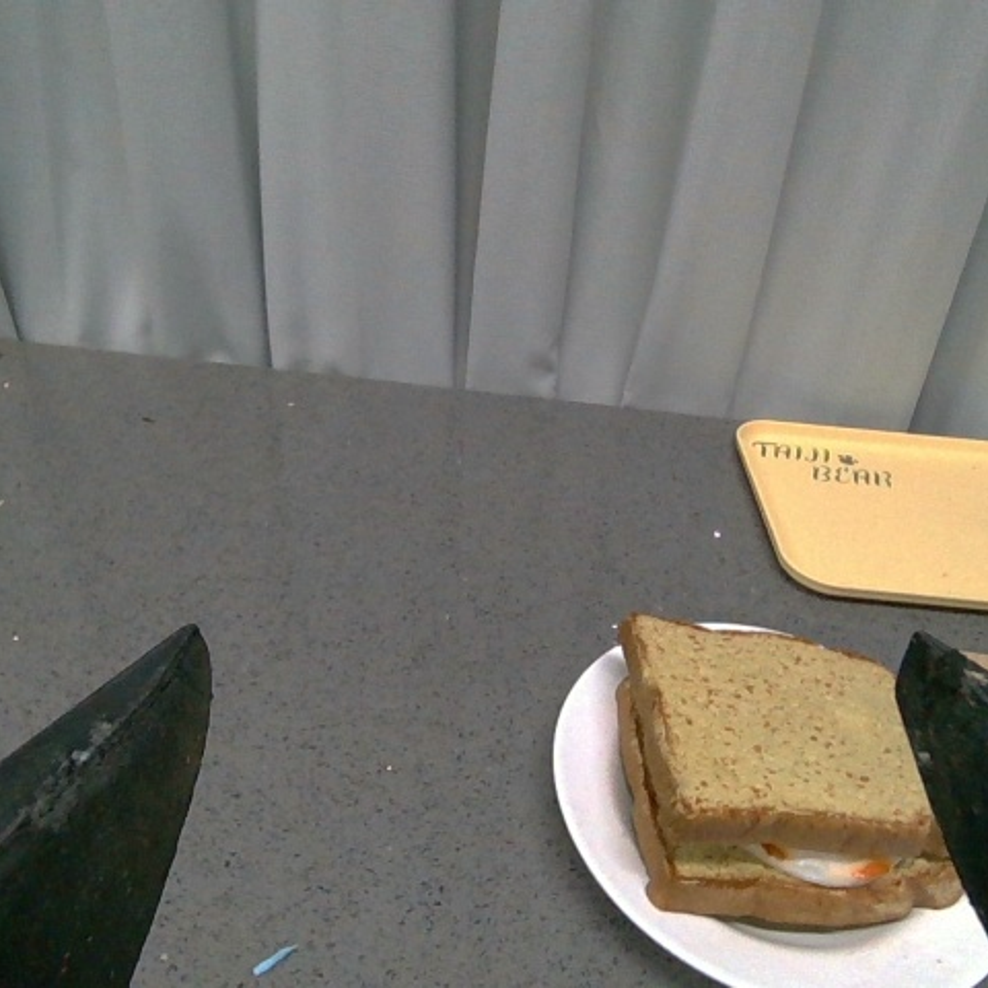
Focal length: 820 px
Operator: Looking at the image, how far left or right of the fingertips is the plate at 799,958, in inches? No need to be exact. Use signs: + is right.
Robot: +5
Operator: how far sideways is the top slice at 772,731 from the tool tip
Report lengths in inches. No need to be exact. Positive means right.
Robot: +4
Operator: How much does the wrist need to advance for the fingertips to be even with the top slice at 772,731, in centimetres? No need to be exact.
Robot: 17
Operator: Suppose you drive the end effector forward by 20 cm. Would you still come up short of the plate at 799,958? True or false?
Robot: false
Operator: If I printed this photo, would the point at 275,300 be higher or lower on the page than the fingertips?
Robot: higher
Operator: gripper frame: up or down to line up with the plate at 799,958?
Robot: down
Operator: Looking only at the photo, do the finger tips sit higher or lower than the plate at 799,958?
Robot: higher
